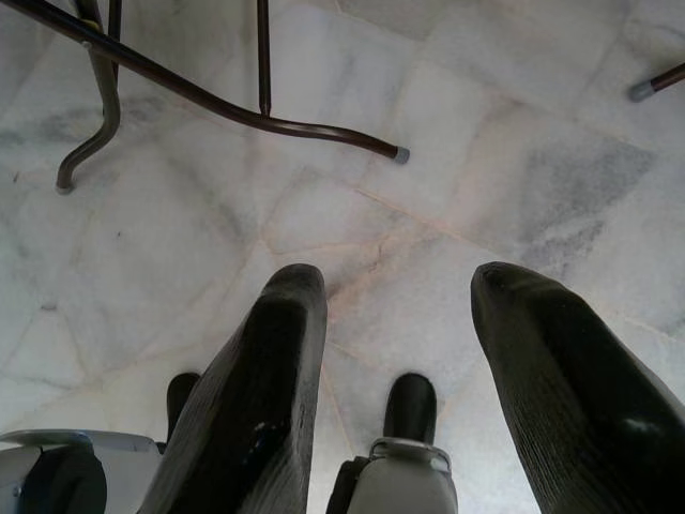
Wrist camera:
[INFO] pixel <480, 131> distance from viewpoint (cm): 72.2
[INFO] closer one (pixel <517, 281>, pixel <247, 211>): pixel <517, 281>
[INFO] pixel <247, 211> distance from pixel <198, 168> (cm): 13.4
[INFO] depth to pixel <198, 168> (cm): 79.2
